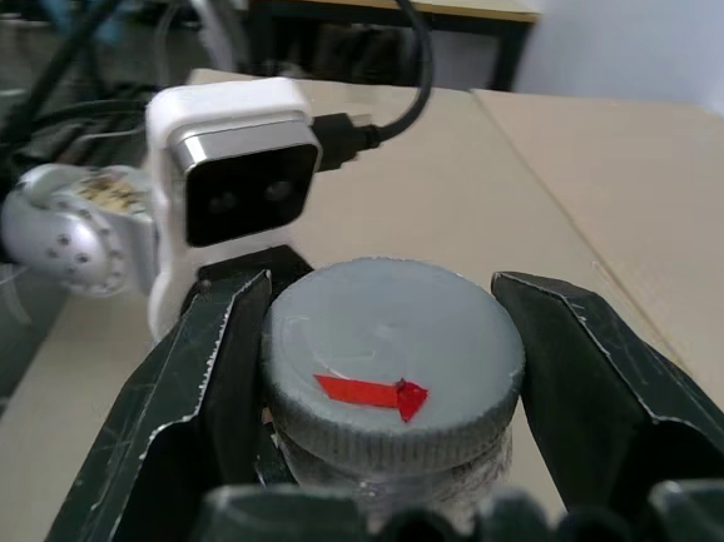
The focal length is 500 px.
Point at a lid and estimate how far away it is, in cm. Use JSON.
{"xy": [390, 322], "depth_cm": 8.7}
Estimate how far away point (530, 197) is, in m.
0.479
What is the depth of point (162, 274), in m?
0.166
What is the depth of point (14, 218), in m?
0.240
